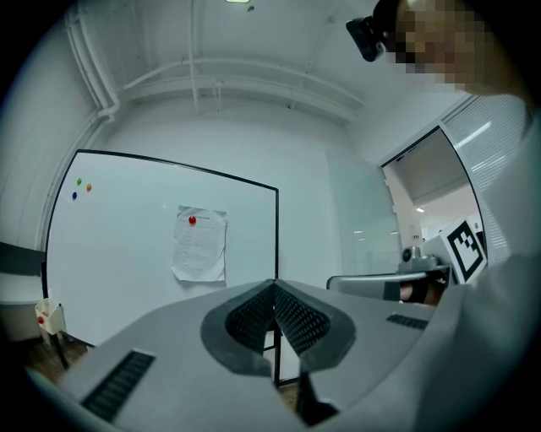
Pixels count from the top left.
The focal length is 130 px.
Between the point at (224,302) and the paper at (199,245), the one lying at greater depth is the paper at (199,245).
Straight-line distance, the paper at (199,245) to the point at (289,110): 2010 millimetres.
Straight-line distance, the point at (221,247) to the point at (165,218): 252 millimetres.
Along the camera's viewing axis, the point at (288,162) is 1248 millimetres out.
